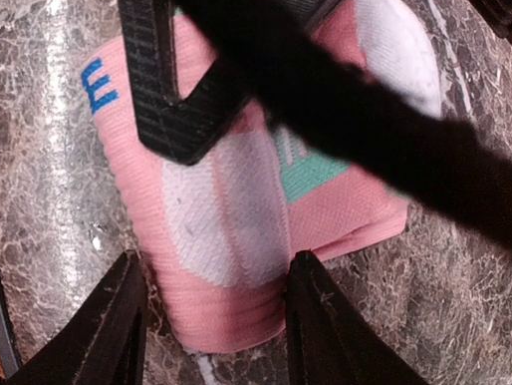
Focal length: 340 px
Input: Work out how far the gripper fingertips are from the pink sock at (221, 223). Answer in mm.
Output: ~12 millimetres
